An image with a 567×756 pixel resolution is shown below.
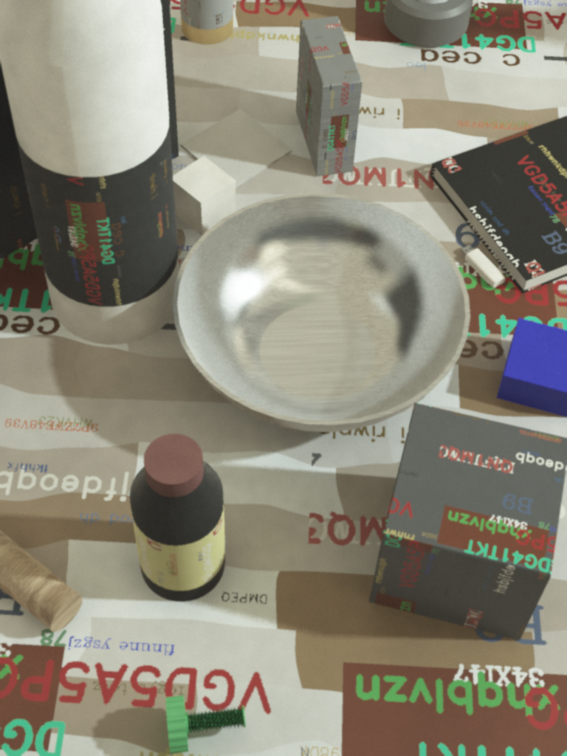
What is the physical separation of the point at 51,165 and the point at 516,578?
336 mm

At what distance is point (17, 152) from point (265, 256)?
0.577 feet

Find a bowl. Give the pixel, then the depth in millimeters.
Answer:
[321,311], 797 millimeters

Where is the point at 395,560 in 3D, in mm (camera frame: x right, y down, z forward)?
(60, 98, 630)

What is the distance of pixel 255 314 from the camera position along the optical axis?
79.1cm

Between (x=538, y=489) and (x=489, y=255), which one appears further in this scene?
(x=489, y=255)

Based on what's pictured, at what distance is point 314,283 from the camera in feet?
2.642

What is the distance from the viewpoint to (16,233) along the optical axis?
2.669 feet

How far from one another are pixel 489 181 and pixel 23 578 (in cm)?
43.8

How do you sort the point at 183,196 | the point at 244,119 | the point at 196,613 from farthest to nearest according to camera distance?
1. the point at 244,119
2. the point at 183,196
3. the point at 196,613

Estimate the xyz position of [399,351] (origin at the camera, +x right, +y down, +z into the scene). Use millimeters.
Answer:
(76, -17, 774)

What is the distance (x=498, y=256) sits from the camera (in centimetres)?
83.2

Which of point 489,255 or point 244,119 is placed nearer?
point 489,255

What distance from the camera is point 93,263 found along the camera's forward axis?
714 mm

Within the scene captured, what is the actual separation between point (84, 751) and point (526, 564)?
25.3cm

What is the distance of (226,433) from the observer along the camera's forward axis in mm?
743

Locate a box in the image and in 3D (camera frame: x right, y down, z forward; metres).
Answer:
[328,95], at (0.031, -0.195, 0.813)

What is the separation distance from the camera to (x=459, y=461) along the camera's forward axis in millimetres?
638

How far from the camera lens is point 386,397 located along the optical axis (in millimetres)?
747
